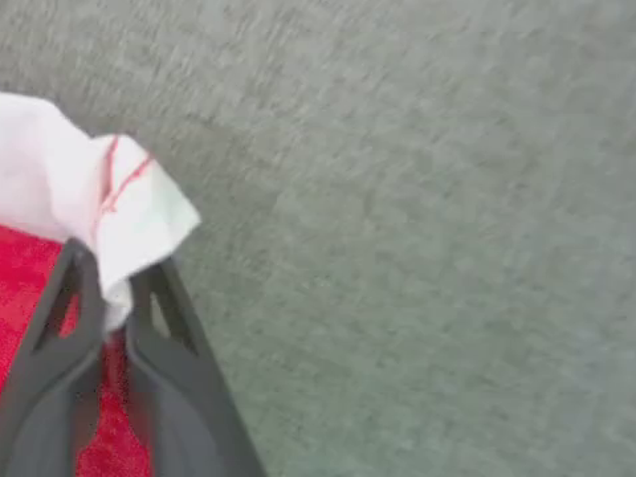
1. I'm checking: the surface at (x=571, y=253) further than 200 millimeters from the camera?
no
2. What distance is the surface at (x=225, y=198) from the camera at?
~117 millimeters
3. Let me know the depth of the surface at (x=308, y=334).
~121 millimeters
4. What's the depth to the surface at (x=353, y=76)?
~122 millimeters
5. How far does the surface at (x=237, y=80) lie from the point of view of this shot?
~117 millimeters
